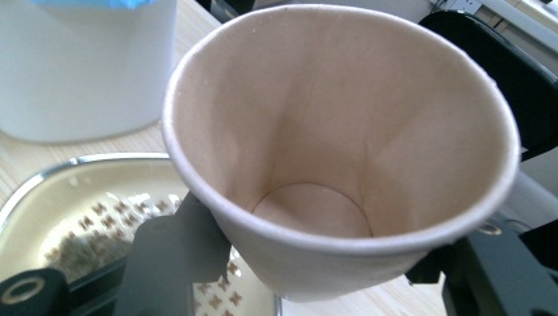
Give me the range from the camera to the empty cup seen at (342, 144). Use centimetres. 12.7
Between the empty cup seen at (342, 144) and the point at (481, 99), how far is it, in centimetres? 6.3
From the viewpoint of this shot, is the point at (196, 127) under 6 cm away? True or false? False
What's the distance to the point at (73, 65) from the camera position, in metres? 0.232
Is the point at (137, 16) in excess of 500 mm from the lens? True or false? False
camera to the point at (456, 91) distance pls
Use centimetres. 7.5
